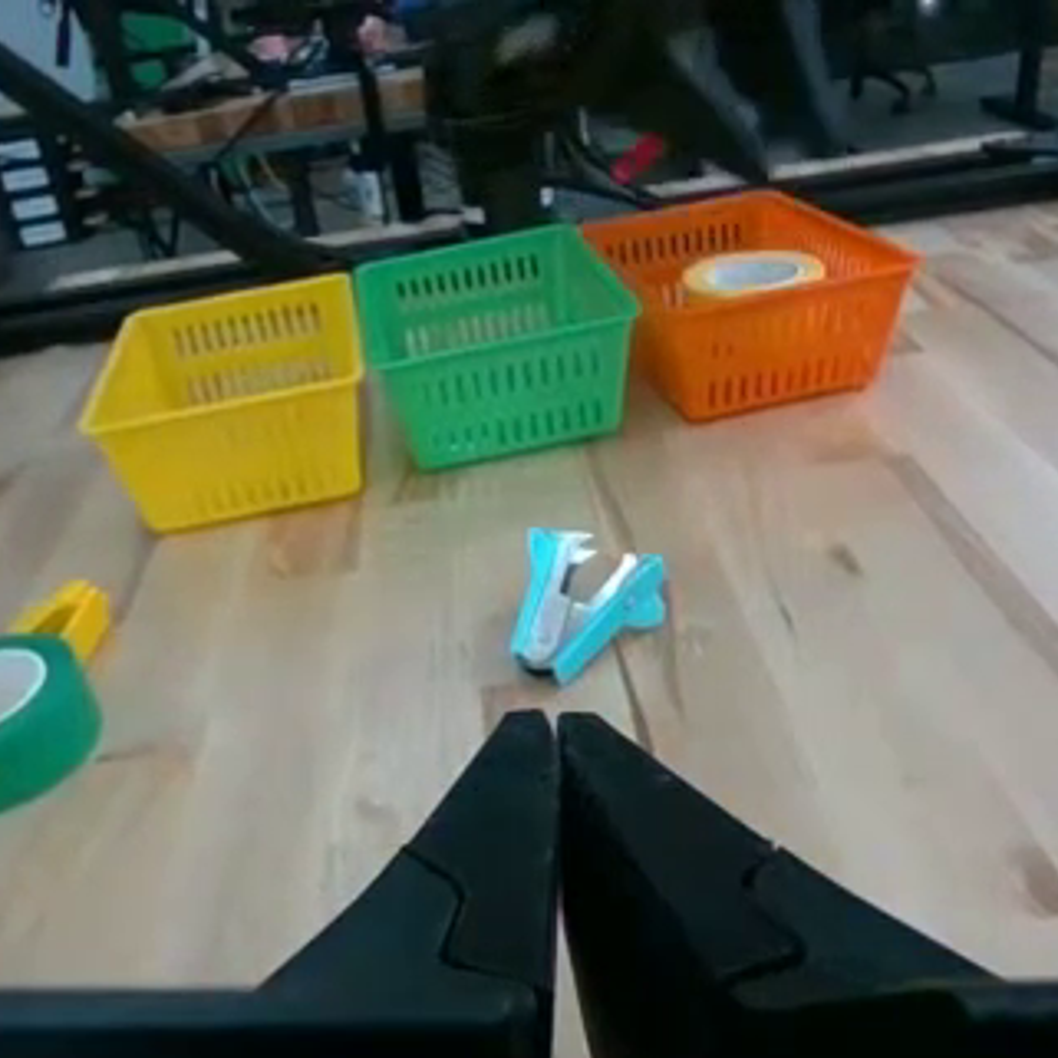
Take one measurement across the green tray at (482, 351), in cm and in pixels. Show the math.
True span ≈ 10.3 cm
Edges: (375, 372), (634, 318)
Apparent span = √((634 - 375)² + (372 - 318)²) = 265 px
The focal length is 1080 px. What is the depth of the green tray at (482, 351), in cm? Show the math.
Distance = focal length · true span / apparent span = 1080 · 10.3 / 265 = 42.0 cm
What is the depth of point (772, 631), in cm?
33.5
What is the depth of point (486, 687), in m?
0.33
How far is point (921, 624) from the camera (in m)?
0.33
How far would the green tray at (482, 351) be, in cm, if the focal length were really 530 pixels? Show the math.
Distance = focal length · true span / apparent span = 530 · 10.3 / 265 = 20.6 cm
